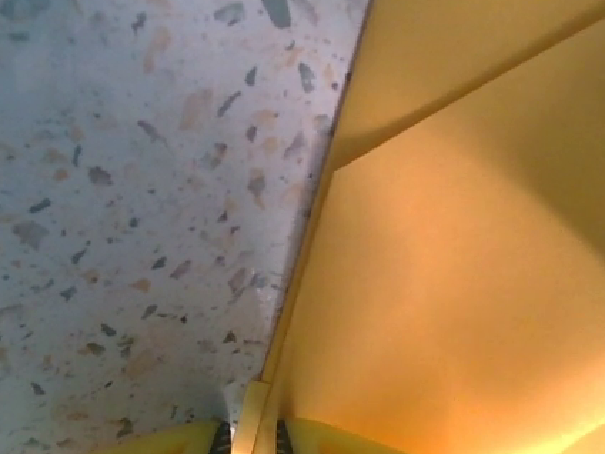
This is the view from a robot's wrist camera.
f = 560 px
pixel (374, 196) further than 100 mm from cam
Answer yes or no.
No.

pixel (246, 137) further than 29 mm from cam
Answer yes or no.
Yes.

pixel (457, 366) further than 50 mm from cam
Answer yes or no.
Yes.

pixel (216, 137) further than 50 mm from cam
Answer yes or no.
Yes.

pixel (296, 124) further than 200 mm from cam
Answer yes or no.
No.

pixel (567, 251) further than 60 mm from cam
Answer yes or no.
Yes.

